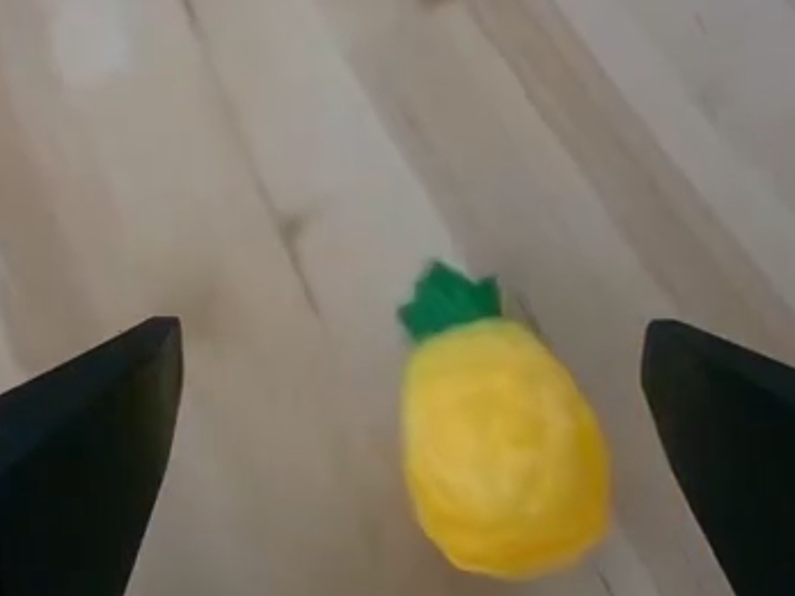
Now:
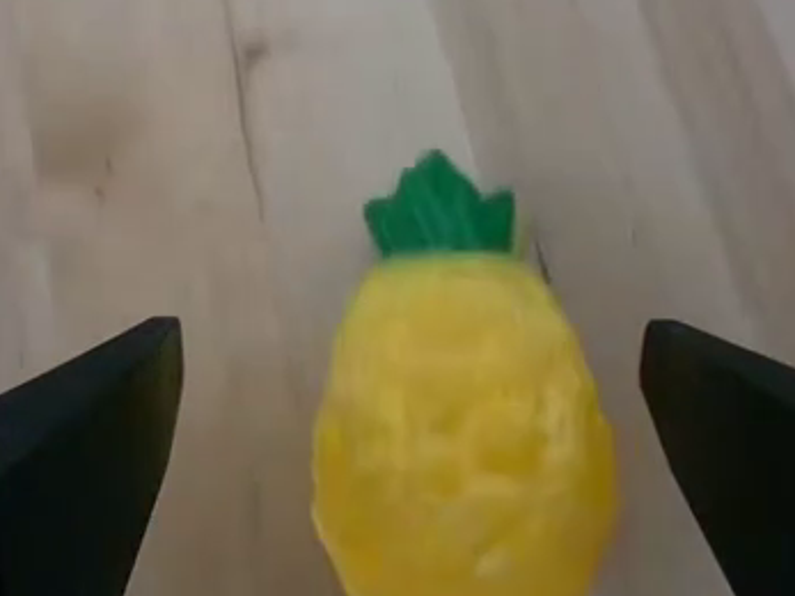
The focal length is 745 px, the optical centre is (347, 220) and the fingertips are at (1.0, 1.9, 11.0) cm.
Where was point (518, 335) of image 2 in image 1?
[518, 365]
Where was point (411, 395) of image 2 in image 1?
[457, 422]
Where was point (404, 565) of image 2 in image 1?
[481, 522]
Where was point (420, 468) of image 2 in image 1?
[471, 461]
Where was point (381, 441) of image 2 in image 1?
[445, 454]
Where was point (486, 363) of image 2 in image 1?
[500, 388]
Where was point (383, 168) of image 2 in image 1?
[402, 282]
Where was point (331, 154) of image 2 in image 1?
[364, 281]
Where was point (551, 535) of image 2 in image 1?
[563, 484]
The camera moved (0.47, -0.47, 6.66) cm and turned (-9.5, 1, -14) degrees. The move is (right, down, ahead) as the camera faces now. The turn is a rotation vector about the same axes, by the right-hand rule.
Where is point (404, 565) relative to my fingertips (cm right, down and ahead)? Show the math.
Match in image 1: (481, 522)
Lens distortion: small
Without the rotation = (481, 522) rotated by (9.5, -1, 14) degrees = (403, 407)
Parallax in y = 407 - 565 = -158 px
Pixels from centre = 407 - 220 = 187 px
Depth = (focal length × move down - pixels from centre × move ahead) / parallax = (745 × (-0.47) - 187 × 6.66) / (-158) = (-350.15 - 1245.42) / (-158) = -1595.57 / (-158) = 10.1 cm
Right of the camera = (x - centre x) × depth / focal length = (404 - 347) × 10.1 / 745 = 0.8 cm
Down from the camera = (y - centre y) × depth / focal length = (565 - 220) × 10.1 / 745 = 4.7 cm
From the fingertips = (right, down, depth) - fingertips = (0.8, 4.7, 10.1) - (1.0, 1.9, 11.0) = (-0.2, 2.8, -0.9) cm
Is that point where the fingertips would close? no
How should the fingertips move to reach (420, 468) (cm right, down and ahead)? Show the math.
Match in image 1: (471, 461)
Lens distortion: small
Without the rotation = (471, 461) rotated by (9.5, -1, 14) degrees = (408, 351)
Parallax in y = 351 - 468 = -117 px
Pixels from centre = 351 - 220 = 131 px
Depth = (focal length × move down - pixels from centre × move ahead) / parallax = (745 × (-0.47) - 131 × 6.66) / (-117) = (-350.15 - 872.46) / (-117) = -1222.61 / (-117) = 10.4 cm
Right of the camera = (x - centre x) × depth / focal length = (420 - 347) × 10.4 / 745 = 1.0 cm
Down from the camera = (y - centre y) × depth / focal length = (468 - 220) × 10.4 / 745 = 3.5 cm
From the fingertips = (right, down, depth) - fingertips = (1.0, 3.5, 10.4) - (1.0, 1.9, 11.0) = (0.0, 1.6, -0.6) cm
Is that point where the fingertips would close? maybe
